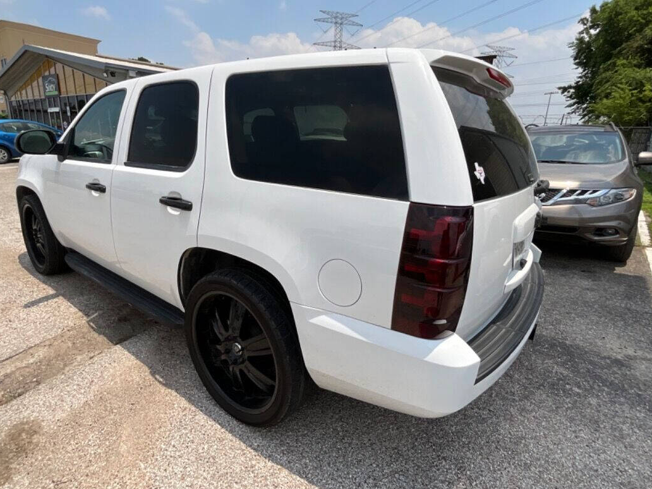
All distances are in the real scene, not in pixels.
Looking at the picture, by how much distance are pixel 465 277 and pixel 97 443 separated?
6.46 feet

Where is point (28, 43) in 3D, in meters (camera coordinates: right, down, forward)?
(-31.44, -21.33, 38.94)

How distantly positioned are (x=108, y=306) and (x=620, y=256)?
5.64 m

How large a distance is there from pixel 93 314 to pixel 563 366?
3.66 meters

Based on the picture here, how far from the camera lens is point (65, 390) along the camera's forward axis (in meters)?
2.34

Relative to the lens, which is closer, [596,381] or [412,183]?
[412,183]

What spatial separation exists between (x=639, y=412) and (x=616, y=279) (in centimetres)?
251

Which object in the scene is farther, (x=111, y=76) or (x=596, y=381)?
(x=111, y=76)

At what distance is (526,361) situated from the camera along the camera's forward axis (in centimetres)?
287

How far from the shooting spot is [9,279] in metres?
3.86

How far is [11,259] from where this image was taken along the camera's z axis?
173 inches

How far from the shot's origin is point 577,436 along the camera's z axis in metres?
2.19

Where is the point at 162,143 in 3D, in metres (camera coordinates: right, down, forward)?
(-1.02, -0.63, 2.35)

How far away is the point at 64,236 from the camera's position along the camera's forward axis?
11.0 ft

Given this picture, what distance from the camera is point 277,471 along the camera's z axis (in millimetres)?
1889

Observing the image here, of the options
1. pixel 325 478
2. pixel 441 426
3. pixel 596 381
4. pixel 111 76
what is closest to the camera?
pixel 325 478

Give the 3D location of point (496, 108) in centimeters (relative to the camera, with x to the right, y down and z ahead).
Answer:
(92, -73, 213)

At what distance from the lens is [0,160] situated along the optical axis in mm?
13361

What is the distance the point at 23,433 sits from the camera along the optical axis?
2.00m

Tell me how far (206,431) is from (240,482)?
1.25 feet

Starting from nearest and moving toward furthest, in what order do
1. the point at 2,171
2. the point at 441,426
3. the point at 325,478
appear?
the point at 325,478
the point at 441,426
the point at 2,171

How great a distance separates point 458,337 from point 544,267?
3.71m
